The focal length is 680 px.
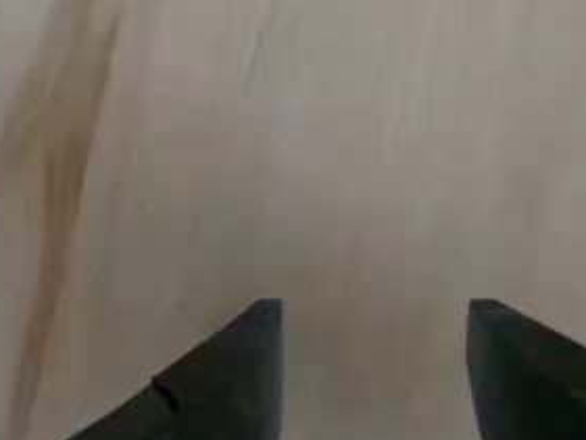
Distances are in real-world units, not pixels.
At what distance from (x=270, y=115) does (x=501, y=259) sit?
0.161 ft

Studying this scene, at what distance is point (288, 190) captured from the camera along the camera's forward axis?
113 millimetres

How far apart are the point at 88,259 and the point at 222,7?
46mm

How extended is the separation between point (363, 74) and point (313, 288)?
1.48 inches

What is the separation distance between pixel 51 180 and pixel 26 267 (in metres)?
0.014

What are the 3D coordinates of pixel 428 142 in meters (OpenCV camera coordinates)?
(0.024, -0.013, 0.117)

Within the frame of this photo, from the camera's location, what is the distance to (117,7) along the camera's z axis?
107mm

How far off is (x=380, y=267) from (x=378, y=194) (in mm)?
13

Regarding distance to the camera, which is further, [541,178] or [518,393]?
[541,178]

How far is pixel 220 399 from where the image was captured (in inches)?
2.80

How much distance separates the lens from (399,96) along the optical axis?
11.6 centimetres

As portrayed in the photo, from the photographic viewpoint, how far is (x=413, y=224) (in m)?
0.118

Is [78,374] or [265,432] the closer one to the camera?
[265,432]

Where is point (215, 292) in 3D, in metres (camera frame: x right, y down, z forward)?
(-0.013, 0.012, 0.112)

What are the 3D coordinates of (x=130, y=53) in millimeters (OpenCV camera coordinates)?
(-26, -27, 107)

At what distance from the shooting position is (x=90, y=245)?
4.27 inches

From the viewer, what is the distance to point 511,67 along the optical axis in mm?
119

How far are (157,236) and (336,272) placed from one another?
3.1 cm

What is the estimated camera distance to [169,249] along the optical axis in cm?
11.1

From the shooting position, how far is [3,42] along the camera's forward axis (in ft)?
0.341

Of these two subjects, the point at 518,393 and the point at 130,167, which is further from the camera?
the point at 130,167
